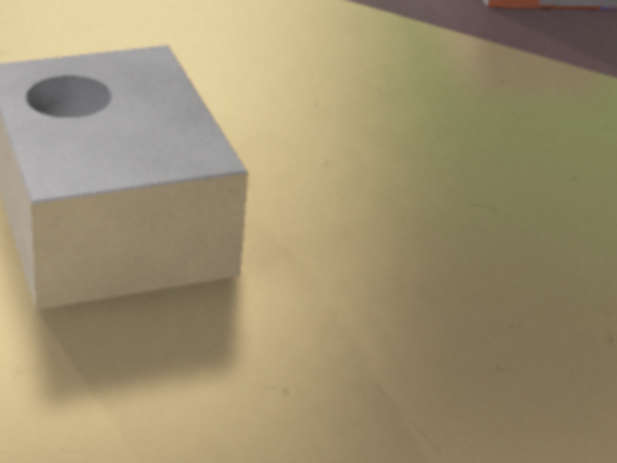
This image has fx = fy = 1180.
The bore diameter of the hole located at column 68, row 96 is 2 cm.
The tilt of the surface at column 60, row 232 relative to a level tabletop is 90°.
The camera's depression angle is 36°.
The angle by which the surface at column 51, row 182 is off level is 0°.
